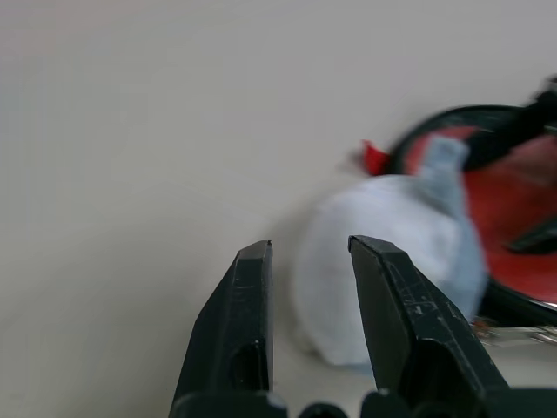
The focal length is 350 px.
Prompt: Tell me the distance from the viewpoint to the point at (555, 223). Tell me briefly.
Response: 15.1 cm or so.

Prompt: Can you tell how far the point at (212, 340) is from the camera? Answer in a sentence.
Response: The depth is 6.2 cm.

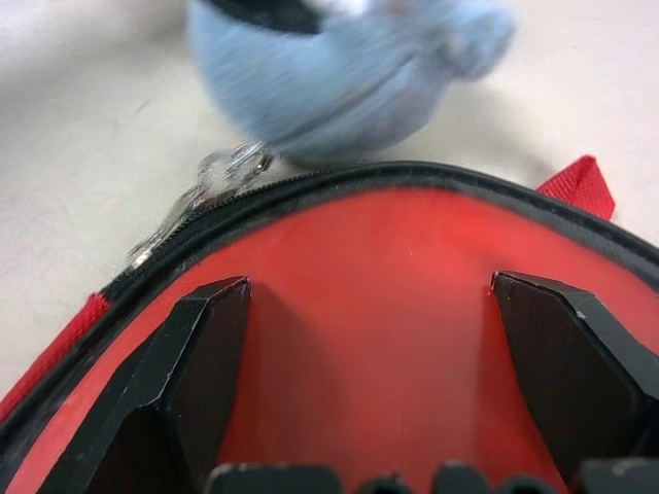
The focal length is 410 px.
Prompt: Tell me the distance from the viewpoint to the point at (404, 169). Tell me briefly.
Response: 12.1 cm or so.

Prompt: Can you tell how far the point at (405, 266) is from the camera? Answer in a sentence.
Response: The depth is 10.8 cm.

